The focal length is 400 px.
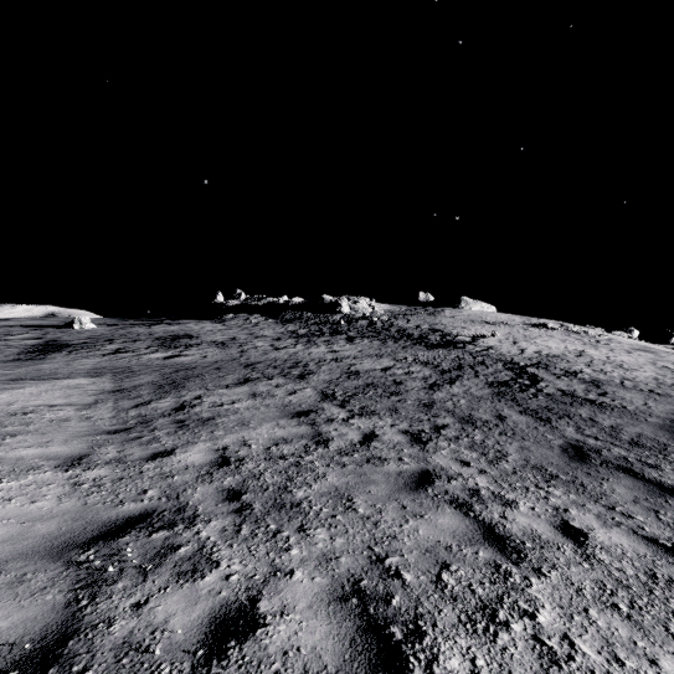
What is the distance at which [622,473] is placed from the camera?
23.6 ft

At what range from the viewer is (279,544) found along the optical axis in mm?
3900

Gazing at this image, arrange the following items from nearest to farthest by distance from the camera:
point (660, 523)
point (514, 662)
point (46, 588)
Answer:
point (514, 662)
point (46, 588)
point (660, 523)

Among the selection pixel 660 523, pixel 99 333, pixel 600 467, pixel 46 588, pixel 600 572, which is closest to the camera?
pixel 46 588

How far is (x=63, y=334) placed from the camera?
85.3 feet

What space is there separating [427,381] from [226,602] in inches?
484

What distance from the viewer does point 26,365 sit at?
14.0m

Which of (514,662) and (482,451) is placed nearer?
(514,662)

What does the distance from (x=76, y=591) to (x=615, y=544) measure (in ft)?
18.1

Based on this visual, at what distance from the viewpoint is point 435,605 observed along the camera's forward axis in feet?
10.4

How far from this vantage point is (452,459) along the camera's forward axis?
284 inches

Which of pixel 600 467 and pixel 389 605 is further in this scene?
pixel 600 467

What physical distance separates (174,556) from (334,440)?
456cm

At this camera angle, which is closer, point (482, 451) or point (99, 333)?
point (482, 451)

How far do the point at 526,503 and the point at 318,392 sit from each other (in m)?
7.36

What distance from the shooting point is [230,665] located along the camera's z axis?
95.8 inches

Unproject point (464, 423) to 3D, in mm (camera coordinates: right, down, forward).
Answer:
(3089, 2141, 9856)

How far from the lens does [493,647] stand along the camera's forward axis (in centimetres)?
281

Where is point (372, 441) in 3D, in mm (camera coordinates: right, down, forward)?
(704, 2120, 8053)

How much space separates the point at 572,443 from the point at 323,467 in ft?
18.9

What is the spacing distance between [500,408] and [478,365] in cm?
708

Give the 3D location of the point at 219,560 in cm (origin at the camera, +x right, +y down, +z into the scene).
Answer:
(-108, 203, 354)

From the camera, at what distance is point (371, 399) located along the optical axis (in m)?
11.9
